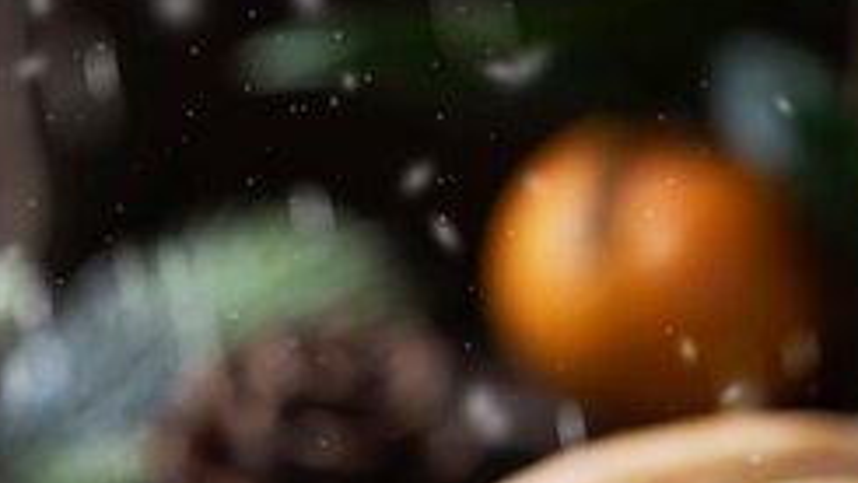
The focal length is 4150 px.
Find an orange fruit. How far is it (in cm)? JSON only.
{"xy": [653, 274], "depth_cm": 80.5}
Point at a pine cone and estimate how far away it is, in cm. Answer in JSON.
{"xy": [313, 453], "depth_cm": 79.2}
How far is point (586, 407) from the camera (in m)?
0.822
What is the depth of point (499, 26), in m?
0.829
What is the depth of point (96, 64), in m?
0.891
